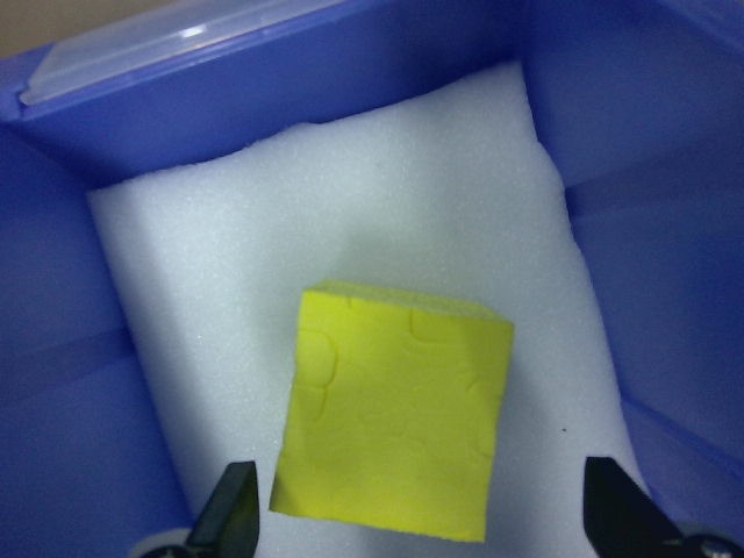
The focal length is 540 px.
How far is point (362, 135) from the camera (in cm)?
21.3
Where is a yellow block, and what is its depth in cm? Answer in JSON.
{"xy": [396, 420], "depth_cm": 15.6}
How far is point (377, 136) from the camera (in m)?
0.21
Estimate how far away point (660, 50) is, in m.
0.13
